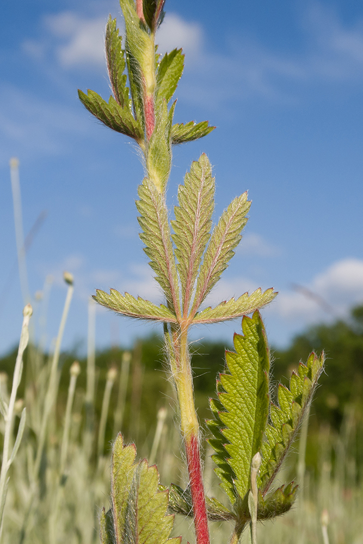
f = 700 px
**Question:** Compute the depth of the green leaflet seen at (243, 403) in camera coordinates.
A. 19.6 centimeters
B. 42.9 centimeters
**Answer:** A.

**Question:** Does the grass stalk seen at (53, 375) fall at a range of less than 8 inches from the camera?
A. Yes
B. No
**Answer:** B.

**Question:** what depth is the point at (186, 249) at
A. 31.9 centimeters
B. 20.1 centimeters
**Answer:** B.

